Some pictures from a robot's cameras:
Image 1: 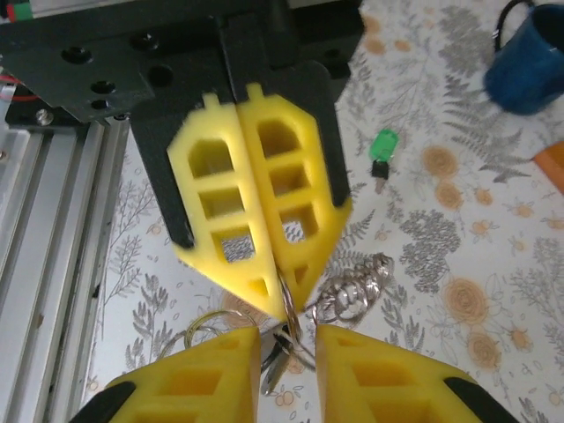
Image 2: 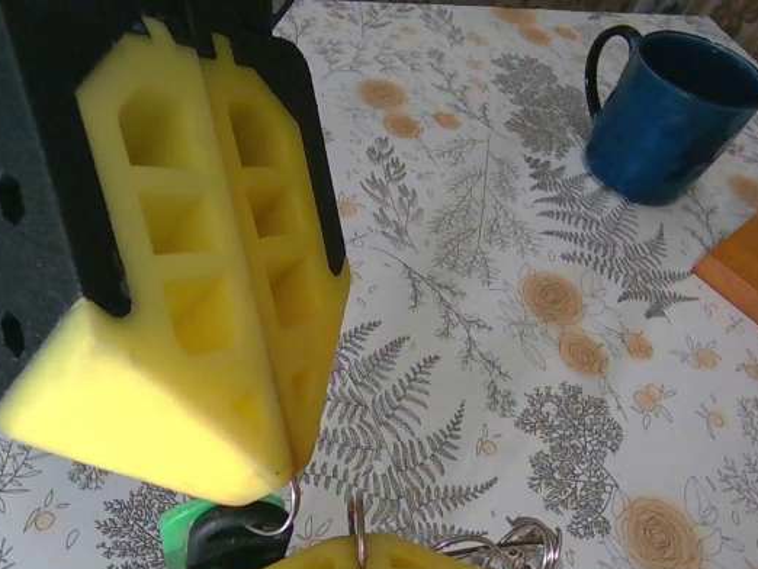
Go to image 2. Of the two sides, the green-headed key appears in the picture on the left.
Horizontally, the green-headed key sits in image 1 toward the right.
